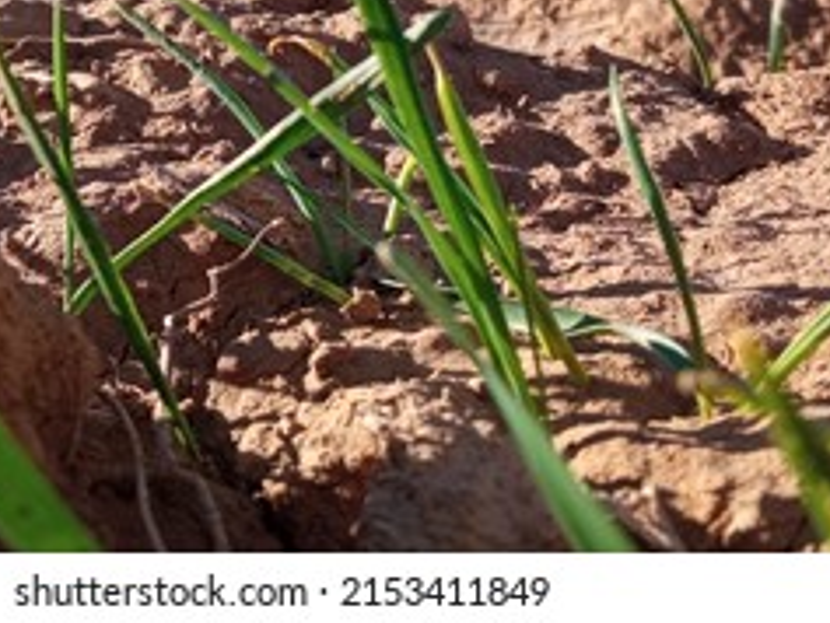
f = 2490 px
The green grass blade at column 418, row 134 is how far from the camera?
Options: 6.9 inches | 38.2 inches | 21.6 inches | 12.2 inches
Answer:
21.6 inches
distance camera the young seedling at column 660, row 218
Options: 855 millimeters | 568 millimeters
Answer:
568 millimeters
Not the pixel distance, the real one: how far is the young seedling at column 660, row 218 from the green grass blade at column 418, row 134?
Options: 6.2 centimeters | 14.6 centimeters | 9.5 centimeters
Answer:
6.2 centimeters
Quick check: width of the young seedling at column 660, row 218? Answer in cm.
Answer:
0.4 centimeters.
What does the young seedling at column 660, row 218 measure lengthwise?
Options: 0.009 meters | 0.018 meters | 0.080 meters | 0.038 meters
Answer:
0.080 meters
